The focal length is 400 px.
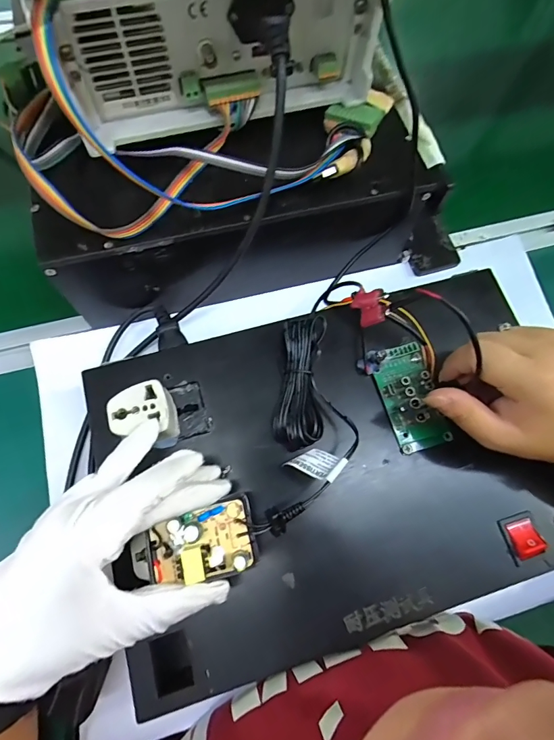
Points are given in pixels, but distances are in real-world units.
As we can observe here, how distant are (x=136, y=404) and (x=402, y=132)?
0.973 feet

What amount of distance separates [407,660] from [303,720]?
7.1 centimetres

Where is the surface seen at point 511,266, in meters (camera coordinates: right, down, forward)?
(0.246, -0.109, 0.422)

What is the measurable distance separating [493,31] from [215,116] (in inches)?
42.28

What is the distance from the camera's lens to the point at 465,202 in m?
1.234

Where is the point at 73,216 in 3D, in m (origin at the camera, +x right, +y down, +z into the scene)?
(-0.141, -0.106, 0.278)

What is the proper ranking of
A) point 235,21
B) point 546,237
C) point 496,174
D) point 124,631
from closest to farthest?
point 124,631 < point 235,21 < point 546,237 < point 496,174

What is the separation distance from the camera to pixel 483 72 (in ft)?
3.286

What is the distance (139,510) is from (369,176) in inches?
11.32

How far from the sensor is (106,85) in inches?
10.54

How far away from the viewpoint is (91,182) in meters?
0.309

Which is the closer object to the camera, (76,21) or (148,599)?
(148,599)

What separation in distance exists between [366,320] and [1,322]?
489 mm

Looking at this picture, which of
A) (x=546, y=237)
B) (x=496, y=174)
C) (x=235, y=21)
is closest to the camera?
(x=235, y=21)

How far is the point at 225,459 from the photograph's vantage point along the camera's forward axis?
32.2cm

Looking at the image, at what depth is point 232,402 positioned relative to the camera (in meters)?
0.326

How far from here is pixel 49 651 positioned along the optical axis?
0.604 feet

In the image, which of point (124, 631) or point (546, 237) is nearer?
point (124, 631)

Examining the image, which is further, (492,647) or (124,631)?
(492,647)

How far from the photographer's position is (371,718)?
8.63 inches

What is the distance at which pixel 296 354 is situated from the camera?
29.4 centimetres

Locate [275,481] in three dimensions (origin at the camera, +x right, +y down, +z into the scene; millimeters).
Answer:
(-1, 88, 320)

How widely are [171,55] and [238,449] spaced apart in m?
0.279
